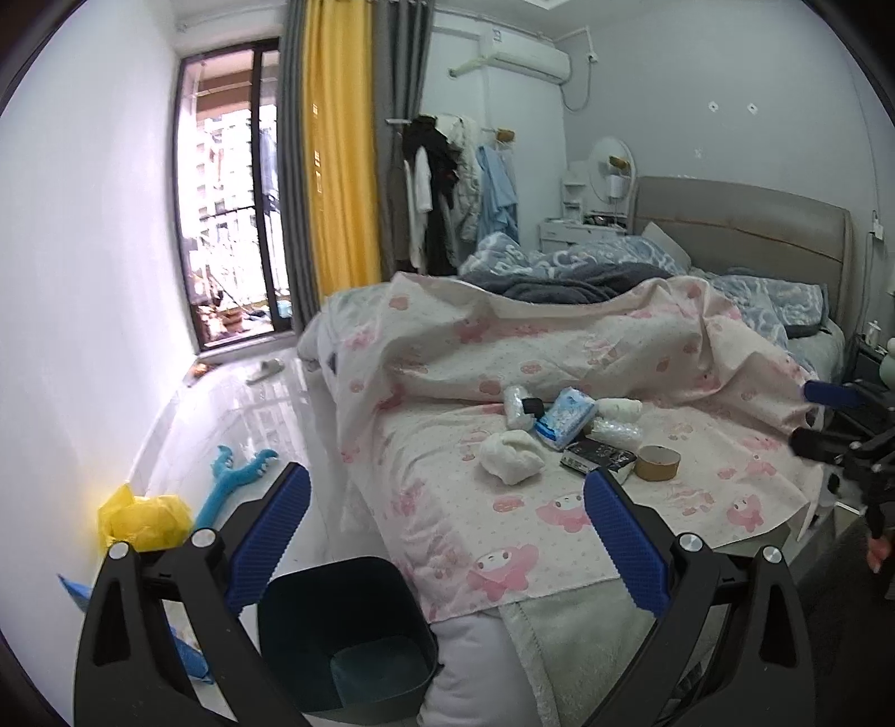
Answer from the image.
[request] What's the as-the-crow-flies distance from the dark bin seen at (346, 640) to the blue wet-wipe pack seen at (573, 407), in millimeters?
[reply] 592 mm
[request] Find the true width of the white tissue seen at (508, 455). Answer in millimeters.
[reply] 57 mm
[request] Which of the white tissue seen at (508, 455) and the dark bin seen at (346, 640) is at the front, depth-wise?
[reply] The white tissue
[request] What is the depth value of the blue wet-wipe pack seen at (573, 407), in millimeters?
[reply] 388 mm
